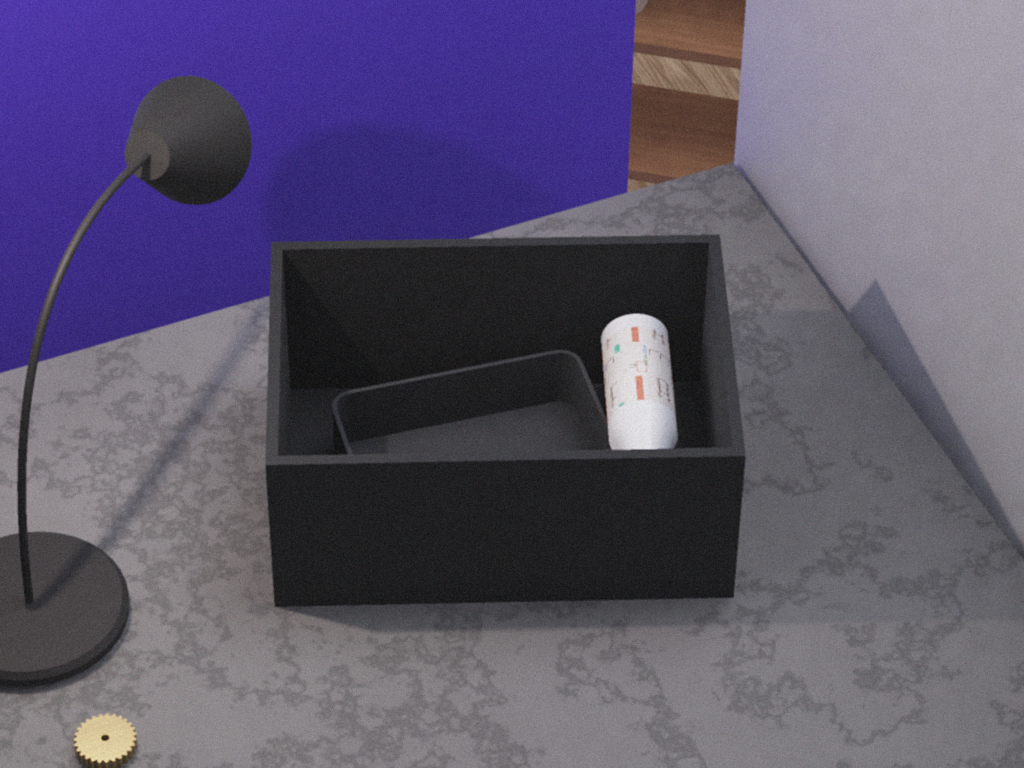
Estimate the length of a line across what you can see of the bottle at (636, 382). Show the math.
Actual span ~ 5.5 cm
Opposite edges: (605, 385), (671, 379)
Span in the image = sqrt((671 - 605)**2 + (385 - 379)**2) = 66 px
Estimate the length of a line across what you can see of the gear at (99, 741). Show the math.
Actual span ~ 4.9 cm
Opposite edges: (74, 741), (136, 741)
Span in the image = 136 - 74 = 62 px
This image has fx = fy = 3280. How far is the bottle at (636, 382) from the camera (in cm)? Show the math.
Depth = focal length * actual span / span in the image = 3280 * 5.5 / 66 = 273.3 cm
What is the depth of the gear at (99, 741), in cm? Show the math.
Depth = focal length * actual span / span in the image = 3280 * 4.9 / 62 = 259.2 cm
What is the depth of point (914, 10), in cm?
266.5
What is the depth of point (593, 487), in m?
2.616
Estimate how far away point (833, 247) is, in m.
2.958
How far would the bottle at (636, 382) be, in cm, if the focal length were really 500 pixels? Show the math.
Depth = focal length * actual span / span in the image = 500 * 5.5 / 66 = 41.7 cm
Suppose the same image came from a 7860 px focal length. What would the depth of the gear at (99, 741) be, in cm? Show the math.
Depth = focal length * actual span / span in the image = 7860 * 4.9 / 62 = 621.2 cm
